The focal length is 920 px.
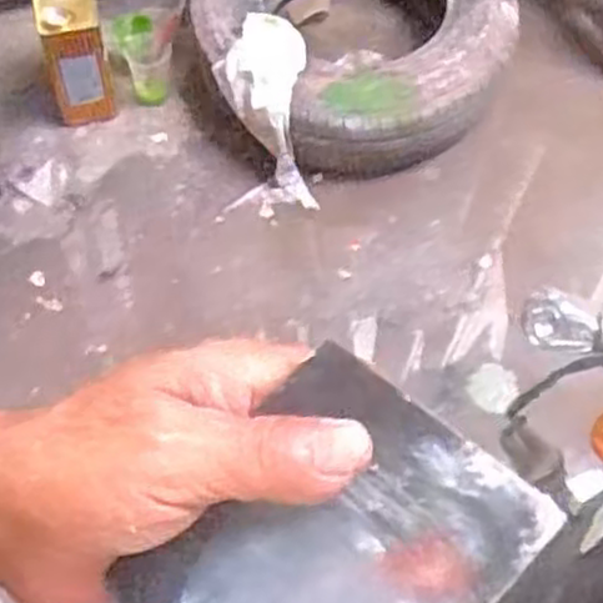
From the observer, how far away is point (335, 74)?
1.573 m

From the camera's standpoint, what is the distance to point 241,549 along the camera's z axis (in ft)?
0.965

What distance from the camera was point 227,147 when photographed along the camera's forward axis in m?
1.618

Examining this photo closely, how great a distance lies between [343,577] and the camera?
0.288 metres

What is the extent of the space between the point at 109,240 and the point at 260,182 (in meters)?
0.284

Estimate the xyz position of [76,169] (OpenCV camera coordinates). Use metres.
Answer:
(-0.407, -0.242, 1.653)

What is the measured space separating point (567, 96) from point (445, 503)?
1870 millimetres

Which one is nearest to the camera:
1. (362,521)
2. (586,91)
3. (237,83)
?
(362,521)

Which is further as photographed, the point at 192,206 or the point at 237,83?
the point at 192,206

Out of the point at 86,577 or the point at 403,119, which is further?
the point at 403,119

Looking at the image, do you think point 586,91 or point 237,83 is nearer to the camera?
point 237,83

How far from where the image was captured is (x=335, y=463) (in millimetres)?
280

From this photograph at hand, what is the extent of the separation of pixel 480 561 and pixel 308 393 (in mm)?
70

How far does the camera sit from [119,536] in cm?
27.2

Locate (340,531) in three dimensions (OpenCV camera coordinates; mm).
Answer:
(12, 67, 289)

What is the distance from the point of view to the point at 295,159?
5.192 ft

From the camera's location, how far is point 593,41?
1.967 metres

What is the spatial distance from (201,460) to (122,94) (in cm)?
158.7

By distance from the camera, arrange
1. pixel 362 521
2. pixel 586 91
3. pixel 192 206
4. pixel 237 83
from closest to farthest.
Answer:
1. pixel 362 521
2. pixel 237 83
3. pixel 192 206
4. pixel 586 91

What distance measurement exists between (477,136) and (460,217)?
16.4cm

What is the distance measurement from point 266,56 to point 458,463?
1.349 m

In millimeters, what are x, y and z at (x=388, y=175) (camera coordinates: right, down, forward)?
(162, -234, 1675)

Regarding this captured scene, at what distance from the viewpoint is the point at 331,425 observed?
286 millimetres
